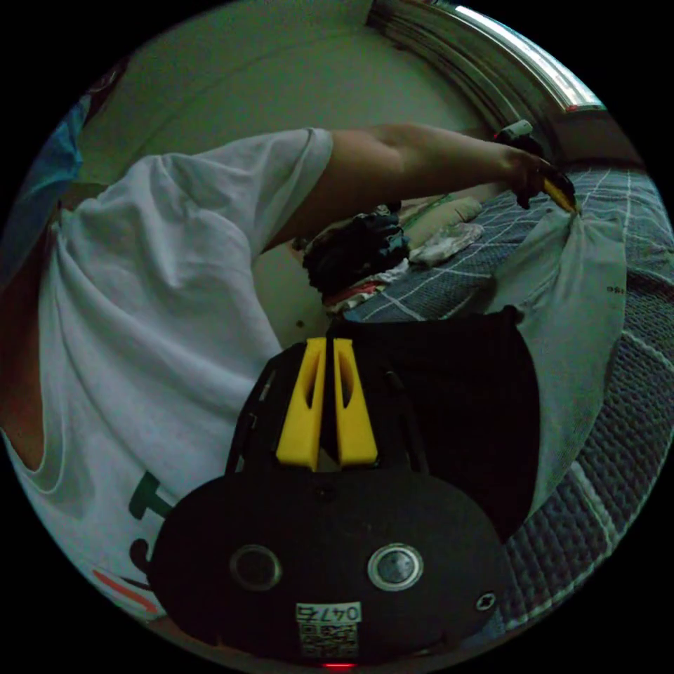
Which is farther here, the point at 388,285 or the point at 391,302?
the point at 388,285

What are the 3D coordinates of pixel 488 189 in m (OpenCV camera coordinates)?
(1.304, -1.316, 1.108)

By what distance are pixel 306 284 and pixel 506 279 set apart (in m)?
1.376

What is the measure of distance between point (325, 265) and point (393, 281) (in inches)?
11.60

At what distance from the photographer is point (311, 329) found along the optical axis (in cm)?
158.7

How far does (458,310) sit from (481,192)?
1.746 m

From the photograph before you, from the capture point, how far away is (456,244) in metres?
0.595

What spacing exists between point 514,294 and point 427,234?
2.384 feet

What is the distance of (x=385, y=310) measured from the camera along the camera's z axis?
0.576 meters

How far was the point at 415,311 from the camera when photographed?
0.463m

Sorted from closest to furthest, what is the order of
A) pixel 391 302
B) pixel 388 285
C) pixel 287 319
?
pixel 391 302, pixel 388 285, pixel 287 319

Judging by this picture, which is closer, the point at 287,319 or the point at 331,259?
the point at 331,259

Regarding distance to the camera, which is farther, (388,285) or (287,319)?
(287,319)

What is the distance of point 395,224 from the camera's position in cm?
82.2

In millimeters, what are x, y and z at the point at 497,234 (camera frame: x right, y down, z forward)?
(578, -389, 516)

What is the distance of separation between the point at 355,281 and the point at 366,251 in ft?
0.451

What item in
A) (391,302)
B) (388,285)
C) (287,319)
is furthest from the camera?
(287,319)

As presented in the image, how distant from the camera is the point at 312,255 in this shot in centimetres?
85.1

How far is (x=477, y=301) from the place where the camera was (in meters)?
0.326

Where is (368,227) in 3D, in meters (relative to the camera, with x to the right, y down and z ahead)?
(0.106, -0.401, 0.625)

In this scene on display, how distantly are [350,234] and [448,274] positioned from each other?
386 mm

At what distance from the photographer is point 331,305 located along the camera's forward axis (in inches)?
36.42

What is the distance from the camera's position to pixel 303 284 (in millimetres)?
1505
